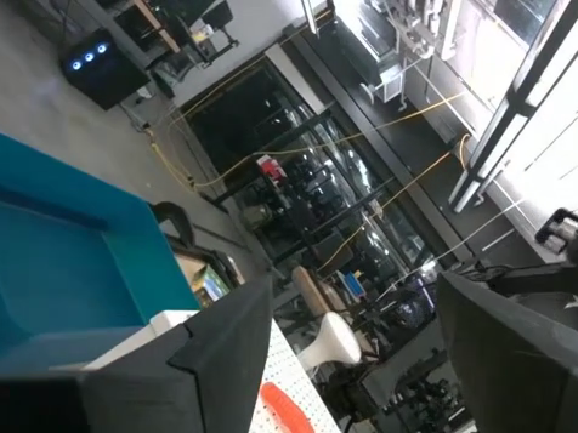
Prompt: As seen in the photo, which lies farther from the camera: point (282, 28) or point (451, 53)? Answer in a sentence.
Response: My answer is point (282, 28).

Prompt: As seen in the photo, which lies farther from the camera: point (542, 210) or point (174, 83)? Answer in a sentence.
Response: My answer is point (174, 83).

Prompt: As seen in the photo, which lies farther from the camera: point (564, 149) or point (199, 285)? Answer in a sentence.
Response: My answer is point (564, 149).

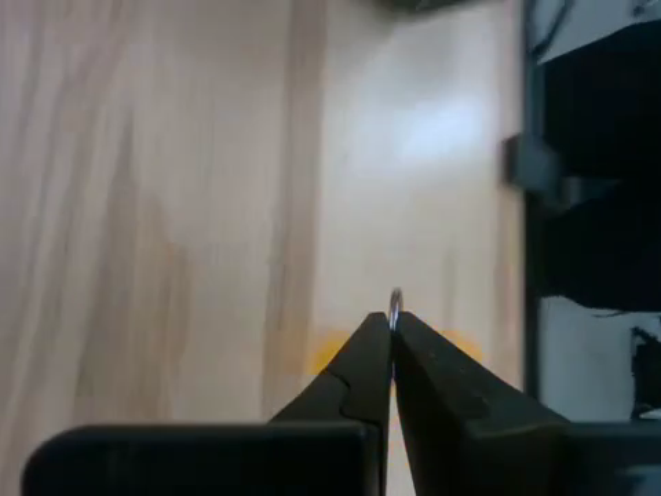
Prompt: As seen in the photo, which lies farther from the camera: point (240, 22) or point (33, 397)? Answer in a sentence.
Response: My answer is point (240, 22).

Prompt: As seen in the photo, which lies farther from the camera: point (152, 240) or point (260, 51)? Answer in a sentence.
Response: My answer is point (260, 51).

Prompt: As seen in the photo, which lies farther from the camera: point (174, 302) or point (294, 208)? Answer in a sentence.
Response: My answer is point (294, 208).

